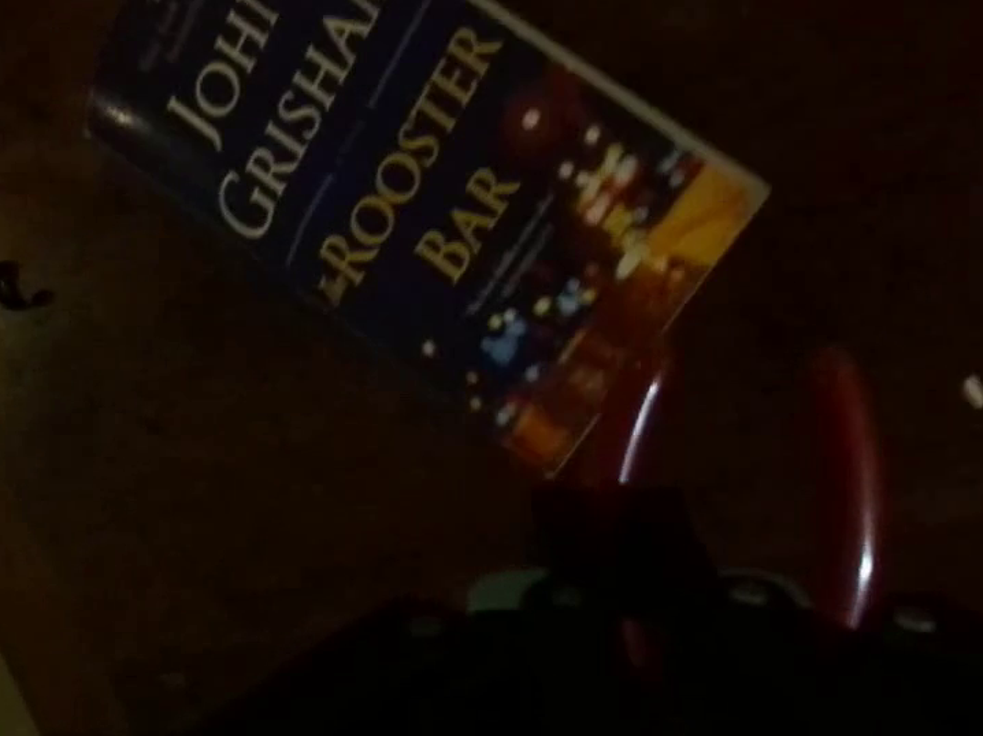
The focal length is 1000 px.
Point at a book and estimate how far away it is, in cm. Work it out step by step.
Pixel: (455, 186)
Opposite edges: (293, 290), (502, 7)
Apparent size = √((502 - 293)² + (290 - 7)²) = 352 px
True size ≈ 10.4 cm
Distance = focal length × true size / apparent size = 1000 × 10.4 / 352 = 29.5 cm
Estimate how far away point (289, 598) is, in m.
0.395
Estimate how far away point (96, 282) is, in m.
0.380
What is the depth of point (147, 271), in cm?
37.0
